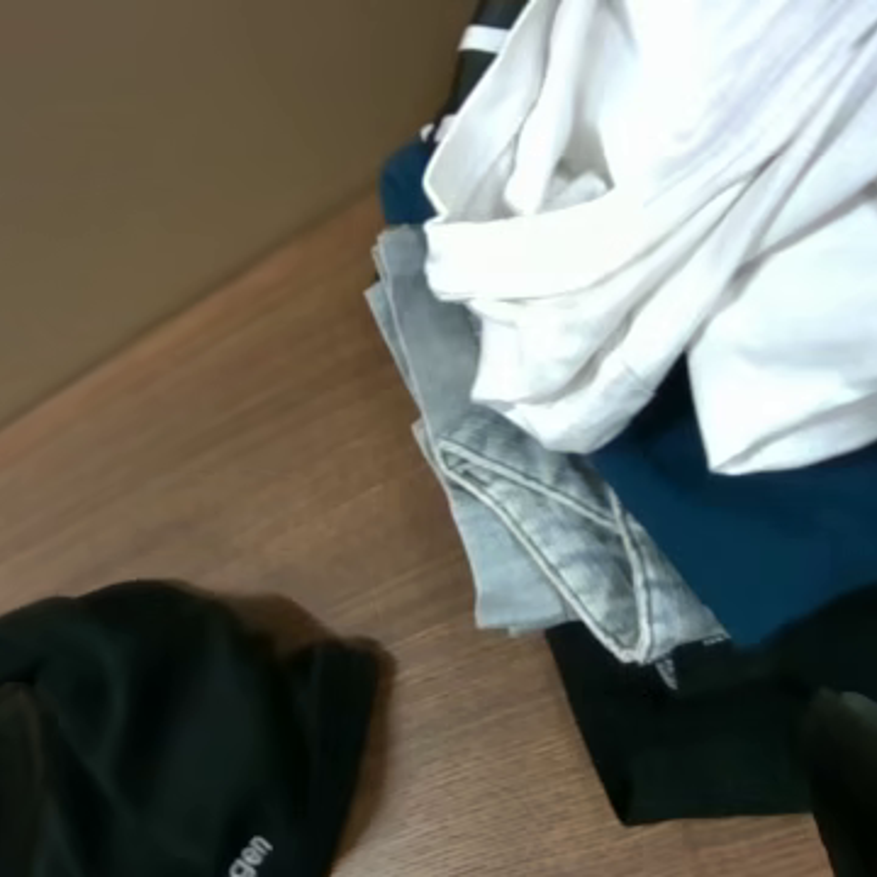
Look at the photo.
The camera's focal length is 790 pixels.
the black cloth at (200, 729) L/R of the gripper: Left
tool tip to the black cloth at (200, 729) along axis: 6.1in
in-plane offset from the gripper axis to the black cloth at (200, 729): Left: 3.6in, down: 6.1in
